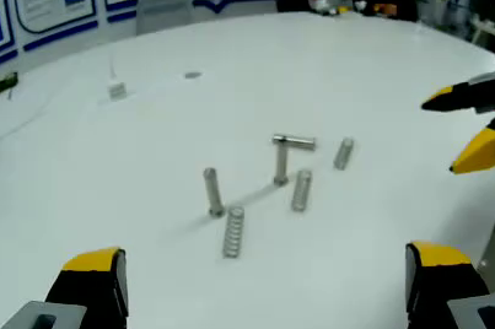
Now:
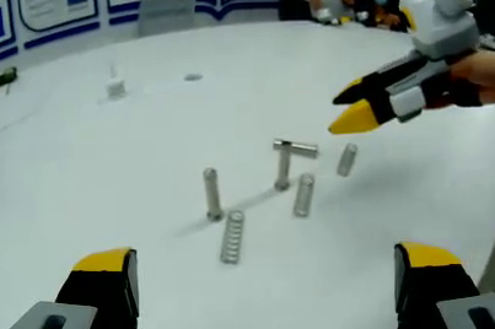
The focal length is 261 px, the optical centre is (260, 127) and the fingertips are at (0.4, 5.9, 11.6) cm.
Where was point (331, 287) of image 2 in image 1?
[330, 280]
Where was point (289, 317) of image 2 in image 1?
[289, 309]
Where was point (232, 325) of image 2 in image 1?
[234, 318]
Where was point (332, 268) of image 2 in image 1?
[331, 260]
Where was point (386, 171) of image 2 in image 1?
[383, 164]
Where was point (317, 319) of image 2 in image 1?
[318, 311]
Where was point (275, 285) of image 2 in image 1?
[275, 278]
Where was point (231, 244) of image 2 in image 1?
[233, 239]
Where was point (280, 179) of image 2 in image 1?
[279, 175]
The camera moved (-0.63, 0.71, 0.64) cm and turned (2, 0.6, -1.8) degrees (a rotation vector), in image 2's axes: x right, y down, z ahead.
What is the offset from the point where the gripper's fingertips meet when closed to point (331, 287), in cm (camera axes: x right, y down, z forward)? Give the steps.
In image 1: (330, 280)
Lens distortion: too large to triangulate
Estimated depth ≈ 18.0 cm
Right of the camera ≈ 5.8 cm
Down from the camera ≈ 13.2 cm
From the fingertips = (right, down, depth) - fingertips = (5.8, 13.2, 18.0) - (0.4, 5.9, 11.6) = (5.4, 7.3, 6.4) cm
Would closing now pinch that exact spot? no
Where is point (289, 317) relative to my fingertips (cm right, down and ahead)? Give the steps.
In image 1: (289, 309)
Lens distortion: too large to triangulate
Estimated depth ≈ 15.9 cm
Right of the camera ≈ 2.2 cm
Down from the camera ≈ 14.4 cm
From the fingertips = (right, down, depth) - fingertips = (2.2, 14.4, 15.9) - (0.4, 5.9, 11.6) = (1.8, 8.5, 4.3) cm
Would closing now pinch that exact spot? no
